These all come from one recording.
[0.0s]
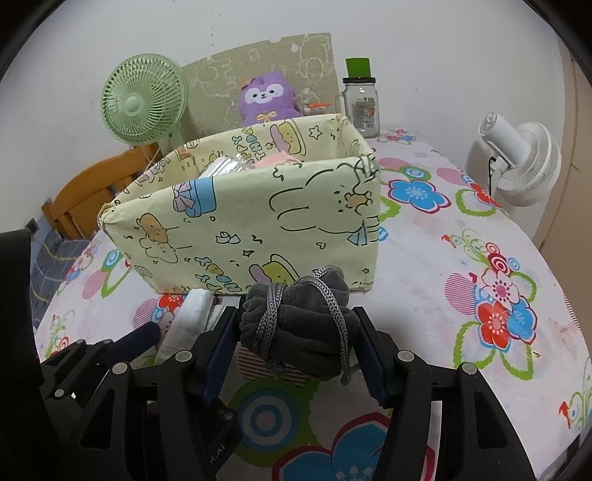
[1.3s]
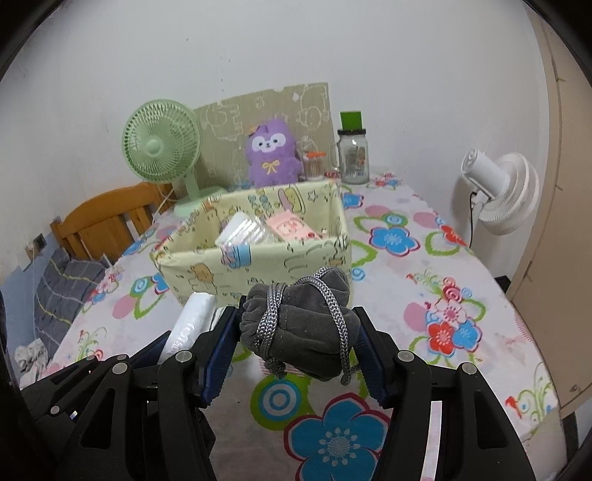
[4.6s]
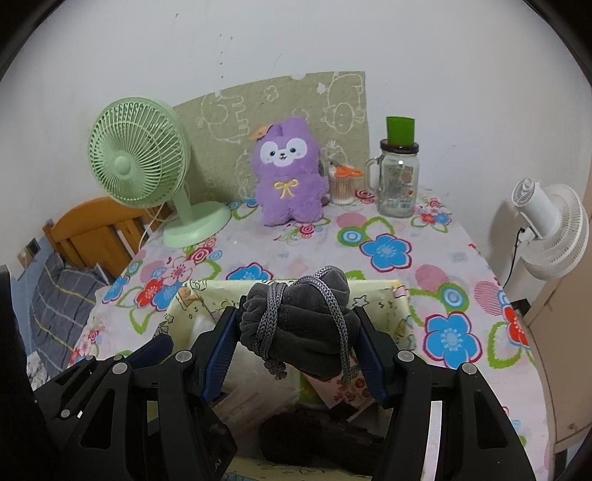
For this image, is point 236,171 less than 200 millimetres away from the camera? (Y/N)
N.
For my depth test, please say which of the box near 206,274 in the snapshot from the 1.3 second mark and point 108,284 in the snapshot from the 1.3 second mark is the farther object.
Point 108,284 in the snapshot from the 1.3 second mark.
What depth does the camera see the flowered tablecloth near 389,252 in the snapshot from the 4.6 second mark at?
~332 millimetres.
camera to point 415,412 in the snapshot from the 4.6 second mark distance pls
~47 millimetres.
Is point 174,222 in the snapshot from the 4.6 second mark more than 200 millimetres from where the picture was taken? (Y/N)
Y.
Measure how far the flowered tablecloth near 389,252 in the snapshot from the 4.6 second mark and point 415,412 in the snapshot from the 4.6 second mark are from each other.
~310 millimetres.
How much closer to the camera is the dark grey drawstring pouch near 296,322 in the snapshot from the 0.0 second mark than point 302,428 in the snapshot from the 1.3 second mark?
47 millimetres.
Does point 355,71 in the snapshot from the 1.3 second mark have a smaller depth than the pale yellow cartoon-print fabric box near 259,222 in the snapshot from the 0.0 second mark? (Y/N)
N.
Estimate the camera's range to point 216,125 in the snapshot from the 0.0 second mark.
~547 millimetres.
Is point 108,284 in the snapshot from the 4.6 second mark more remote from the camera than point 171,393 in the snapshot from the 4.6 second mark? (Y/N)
Y.
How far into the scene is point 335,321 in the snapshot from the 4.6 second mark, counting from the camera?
~94 millimetres.
